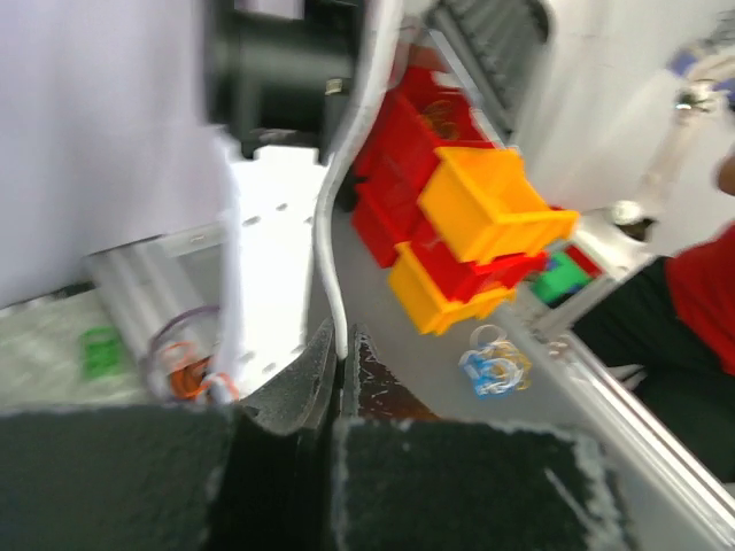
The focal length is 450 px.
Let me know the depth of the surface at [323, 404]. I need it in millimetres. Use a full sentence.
The surface at [323, 404] appears at a camera distance of 81 millimetres.
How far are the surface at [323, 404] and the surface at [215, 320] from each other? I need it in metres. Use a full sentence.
Taking depth into account, the surface at [323, 404] and the surface at [215, 320] are 0.491 metres apart.
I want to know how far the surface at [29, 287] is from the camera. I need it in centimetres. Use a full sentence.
The range from the camera to the surface at [29, 287] is 51.0 centimetres.
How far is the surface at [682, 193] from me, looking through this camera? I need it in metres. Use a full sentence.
Along the camera's viewing axis, the surface at [682, 193] is 1.741 metres out.
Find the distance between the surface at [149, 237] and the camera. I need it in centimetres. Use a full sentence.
From the viewpoint of this photo, the surface at [149, 237] is 58.2 centimetres away.
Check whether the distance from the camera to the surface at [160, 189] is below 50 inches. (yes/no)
yes
